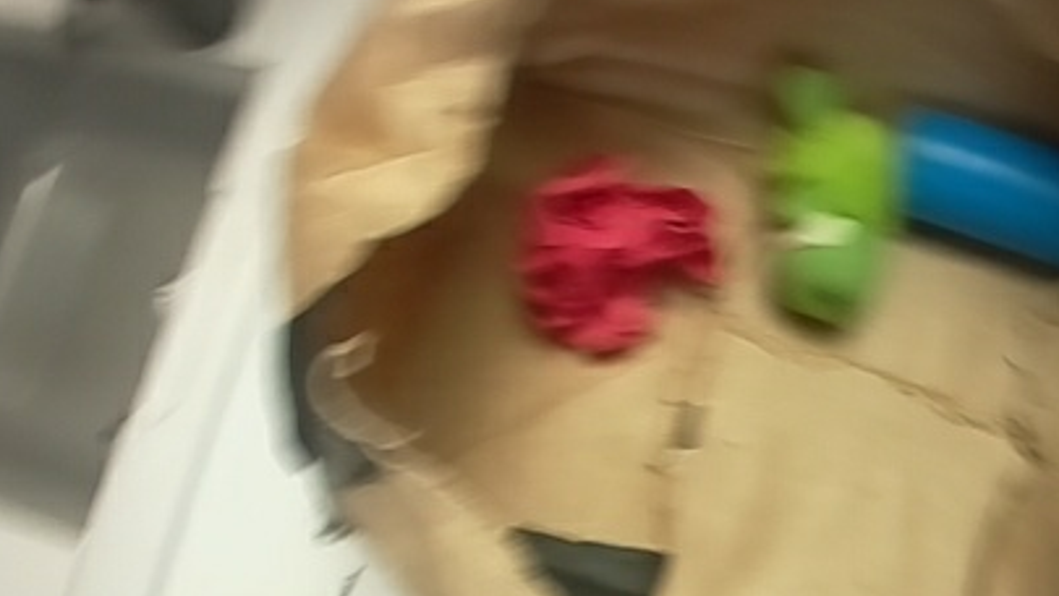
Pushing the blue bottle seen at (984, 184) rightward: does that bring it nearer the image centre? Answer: no
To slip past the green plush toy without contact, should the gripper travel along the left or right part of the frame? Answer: left
